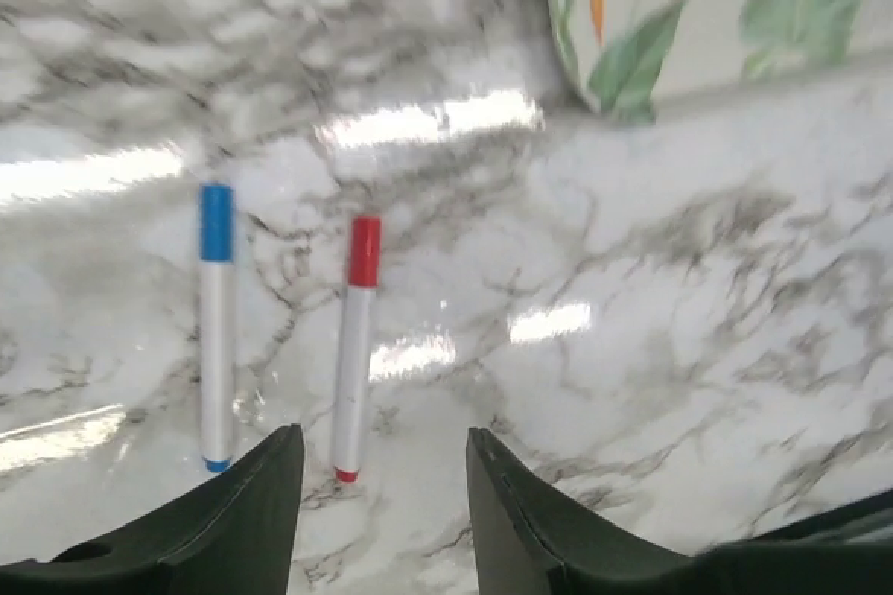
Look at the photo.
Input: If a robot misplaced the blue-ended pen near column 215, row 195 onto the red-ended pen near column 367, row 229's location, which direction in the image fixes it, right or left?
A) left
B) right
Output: A
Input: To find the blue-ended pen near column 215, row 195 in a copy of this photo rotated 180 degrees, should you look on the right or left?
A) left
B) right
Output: B
